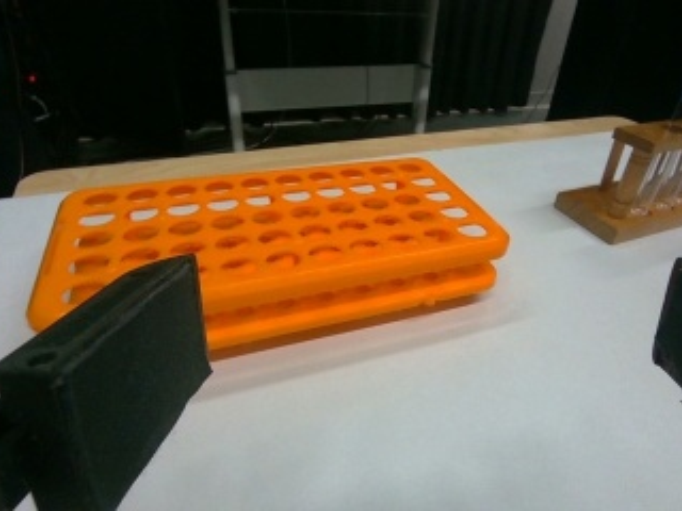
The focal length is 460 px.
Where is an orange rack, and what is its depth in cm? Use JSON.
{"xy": [333, 243], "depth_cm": 25.4}
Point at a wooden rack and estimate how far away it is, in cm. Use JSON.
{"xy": [597, 205], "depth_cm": 39.1}
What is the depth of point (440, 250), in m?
0.257
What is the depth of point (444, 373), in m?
0.247
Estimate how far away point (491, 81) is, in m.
2.568
